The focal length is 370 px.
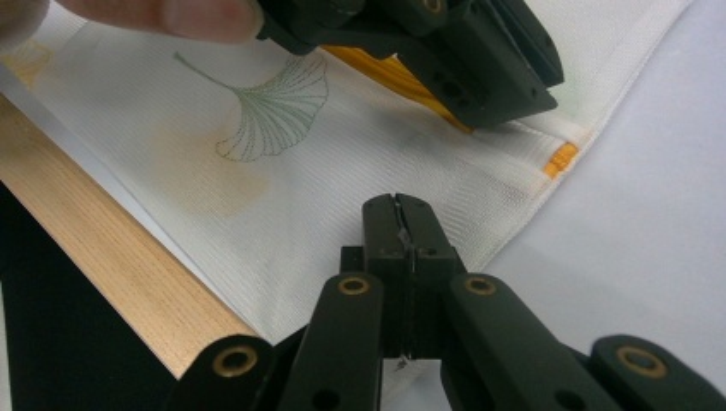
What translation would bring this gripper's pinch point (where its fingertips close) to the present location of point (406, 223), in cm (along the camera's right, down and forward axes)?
(0.1, -0.3, -3.1)

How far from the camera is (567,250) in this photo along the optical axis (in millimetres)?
103

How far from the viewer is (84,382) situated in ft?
0.451

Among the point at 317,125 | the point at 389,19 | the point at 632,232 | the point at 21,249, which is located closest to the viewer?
the point at 389,19

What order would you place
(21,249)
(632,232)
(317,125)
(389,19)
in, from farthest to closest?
(21,249) → (317,125) → (632,232) → (389,19)

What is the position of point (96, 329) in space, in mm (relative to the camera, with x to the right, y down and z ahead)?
(-104, 49, 144)

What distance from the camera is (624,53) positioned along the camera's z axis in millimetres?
120

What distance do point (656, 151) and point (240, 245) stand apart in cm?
13.2

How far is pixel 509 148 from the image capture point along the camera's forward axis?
0.375ft

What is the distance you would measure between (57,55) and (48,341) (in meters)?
0.127

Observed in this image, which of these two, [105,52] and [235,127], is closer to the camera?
[235,127]

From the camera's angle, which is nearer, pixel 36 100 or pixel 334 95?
pixel 334 95

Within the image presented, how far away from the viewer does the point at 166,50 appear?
0.521 ft

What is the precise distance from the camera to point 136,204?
0.468 feet

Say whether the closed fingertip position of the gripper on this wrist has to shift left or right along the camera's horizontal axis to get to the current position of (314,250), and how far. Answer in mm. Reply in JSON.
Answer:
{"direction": "left", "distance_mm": 24}

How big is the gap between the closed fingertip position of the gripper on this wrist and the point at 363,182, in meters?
0.019

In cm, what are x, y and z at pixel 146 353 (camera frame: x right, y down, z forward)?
(-8.0, 5.5, 13.8)

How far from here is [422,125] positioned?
0.406 ft

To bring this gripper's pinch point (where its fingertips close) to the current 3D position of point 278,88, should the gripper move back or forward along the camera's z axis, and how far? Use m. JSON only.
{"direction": "forward", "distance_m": 0.029}

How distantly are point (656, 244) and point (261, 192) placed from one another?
0.120 metres

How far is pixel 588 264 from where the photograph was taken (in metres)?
0.101

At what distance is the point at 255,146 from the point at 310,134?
0.021 meters

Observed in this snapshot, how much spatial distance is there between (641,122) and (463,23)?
7.1 cm

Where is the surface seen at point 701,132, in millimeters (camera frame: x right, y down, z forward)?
(99, -21, 108)

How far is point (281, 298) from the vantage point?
119mm

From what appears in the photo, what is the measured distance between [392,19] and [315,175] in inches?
2.37
